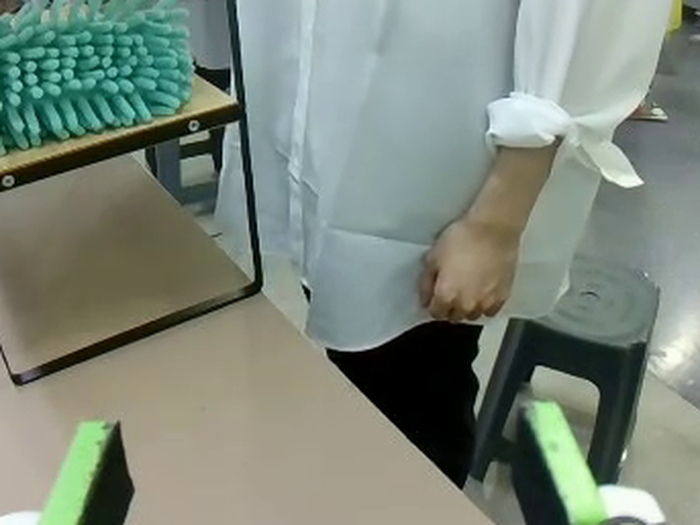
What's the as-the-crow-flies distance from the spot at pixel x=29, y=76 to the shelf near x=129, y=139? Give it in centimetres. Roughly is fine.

about 8 centimetres

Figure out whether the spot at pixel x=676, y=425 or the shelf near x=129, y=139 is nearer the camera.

the shelf near x=129, y=139

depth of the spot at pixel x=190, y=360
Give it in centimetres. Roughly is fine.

about 52 centimetres

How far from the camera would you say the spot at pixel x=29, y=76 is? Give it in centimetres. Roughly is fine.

about 43 centimetres

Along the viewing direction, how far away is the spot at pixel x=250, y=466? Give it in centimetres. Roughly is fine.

about 43 centimetres

